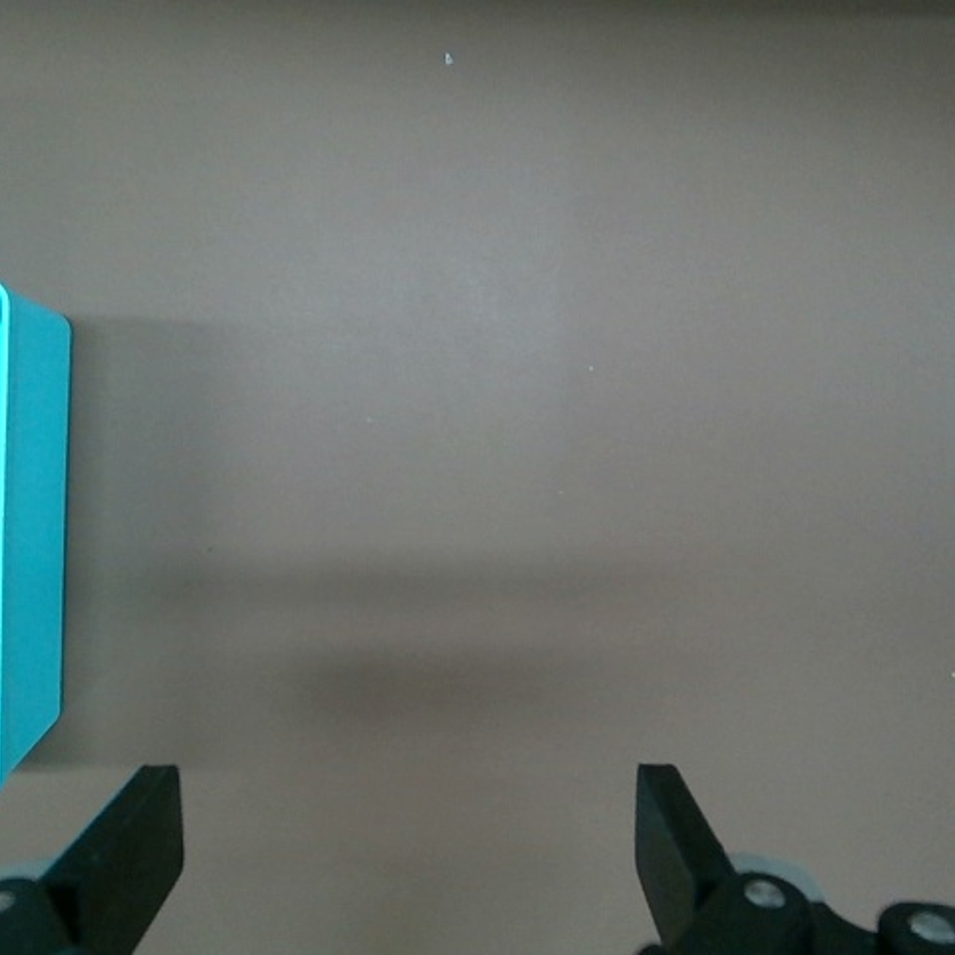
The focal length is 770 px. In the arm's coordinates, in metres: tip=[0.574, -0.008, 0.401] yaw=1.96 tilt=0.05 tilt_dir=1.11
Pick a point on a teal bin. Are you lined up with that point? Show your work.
Teal bin: pixel (16, 558)
Going straight down, the gripper lands at: (428, 502)
Offset right in the image: about -0.257 m
Offset up in the image: about -0.016 m
Image right, in the arm's axes = (cos(yaw), sin(yaw)) = (cos(1.96), sin(1.96)) = (-0.379, 0.925)
Image up, in the arm's axes = (-sin(yaw), cos(yaw)) = (-0.925, -0.379)
Move = offset right * image right + offset up * image up = -0.257 * (-0.379, 0.925) + (-0.016) * (-0.925, -0.379) = (0.112, -0.232) m
Goal = tip + move = (0.574, -0.008) + (0.112, -0.232) = (0.686, -0.240) m
Distance to move = sqrt(0.112^2 + (-0.232)^2) = 0.258 m
Lined up (within 0.02 m)? 0.258 >= 0.02, so no
